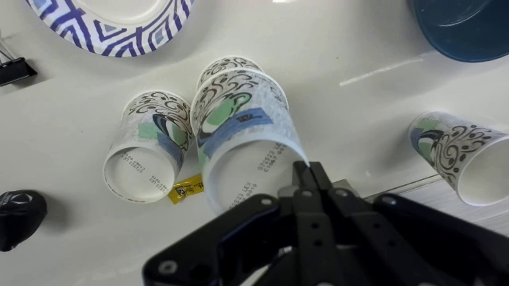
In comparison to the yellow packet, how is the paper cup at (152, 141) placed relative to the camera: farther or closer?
closer
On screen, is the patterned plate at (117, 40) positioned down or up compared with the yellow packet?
up
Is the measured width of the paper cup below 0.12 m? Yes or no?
yes
